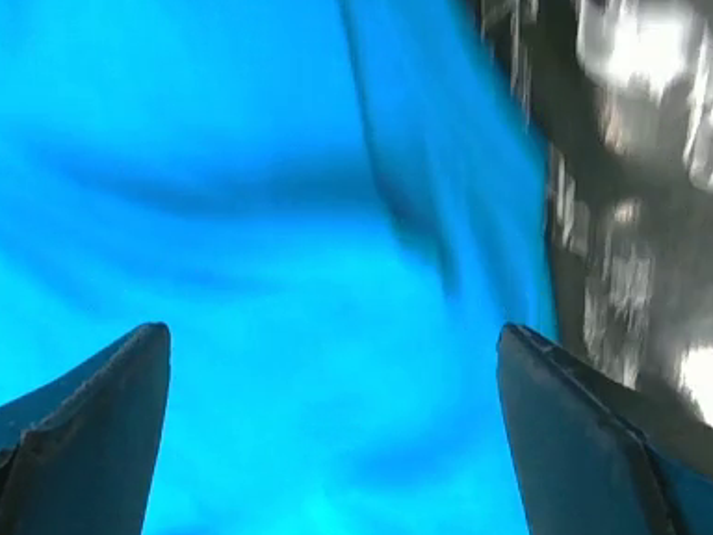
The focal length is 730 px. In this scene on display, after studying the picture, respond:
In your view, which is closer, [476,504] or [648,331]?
[648,331]

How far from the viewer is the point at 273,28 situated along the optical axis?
0.223m

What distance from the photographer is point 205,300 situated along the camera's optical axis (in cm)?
28.9

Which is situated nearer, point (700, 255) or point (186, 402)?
point (700, 255)

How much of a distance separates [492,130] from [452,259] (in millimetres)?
50

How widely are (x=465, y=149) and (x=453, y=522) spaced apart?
0.183 m

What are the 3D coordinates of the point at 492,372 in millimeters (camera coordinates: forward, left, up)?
(282, -52, -40)

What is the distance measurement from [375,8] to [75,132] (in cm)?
11.8

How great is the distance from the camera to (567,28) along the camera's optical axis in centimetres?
20.8

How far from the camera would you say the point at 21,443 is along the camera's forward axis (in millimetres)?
86

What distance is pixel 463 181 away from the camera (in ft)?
0.788

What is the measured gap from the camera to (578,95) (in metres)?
0.218

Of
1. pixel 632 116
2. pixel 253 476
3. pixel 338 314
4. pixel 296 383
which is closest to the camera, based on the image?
pixel 632 116

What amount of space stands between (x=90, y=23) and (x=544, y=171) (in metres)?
0.155

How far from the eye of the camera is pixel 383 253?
0.261 metres

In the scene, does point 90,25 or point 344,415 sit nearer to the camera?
point 90,25

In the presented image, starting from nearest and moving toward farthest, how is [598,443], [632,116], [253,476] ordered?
[598,443] < [632,116] < [253,476]

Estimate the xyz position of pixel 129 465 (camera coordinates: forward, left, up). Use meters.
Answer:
(0.120, 0.038, -0.033)

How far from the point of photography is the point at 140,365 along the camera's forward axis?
0.128 m

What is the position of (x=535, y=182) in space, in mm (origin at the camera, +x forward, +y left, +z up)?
(236, -58, 27)

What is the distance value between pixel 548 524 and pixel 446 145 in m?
0.142

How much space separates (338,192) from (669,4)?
0.380ft

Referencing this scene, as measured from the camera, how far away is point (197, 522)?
0.371 meters
